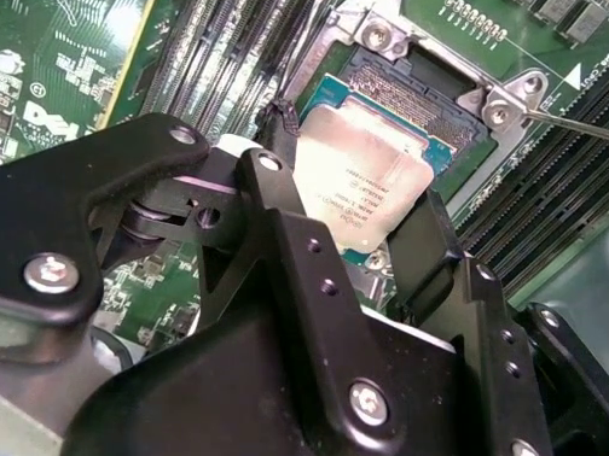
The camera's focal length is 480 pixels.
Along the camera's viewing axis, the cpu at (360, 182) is 15 cm out.
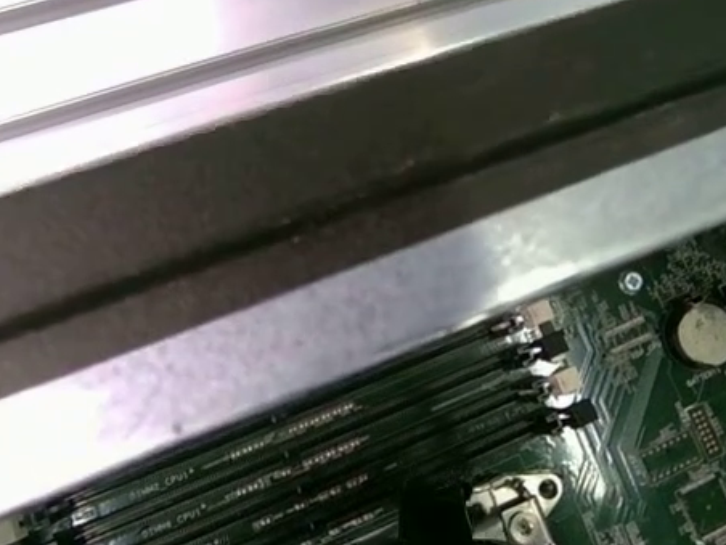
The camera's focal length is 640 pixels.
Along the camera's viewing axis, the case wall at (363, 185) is 4 cm out.
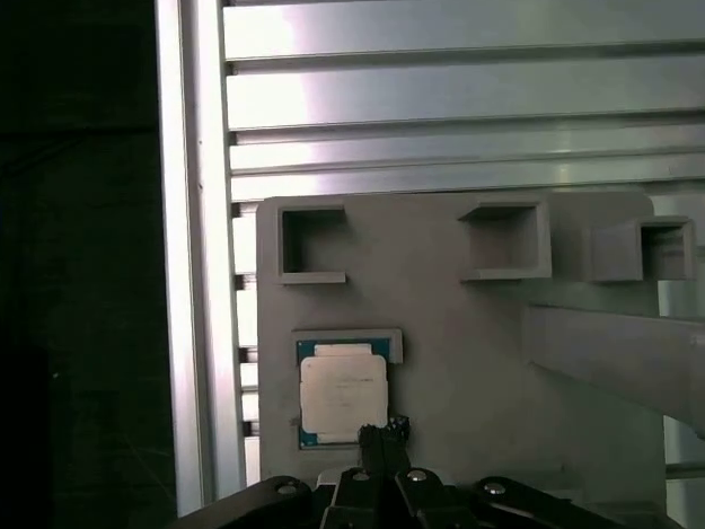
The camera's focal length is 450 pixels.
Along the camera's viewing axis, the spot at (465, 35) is 25 cm out.
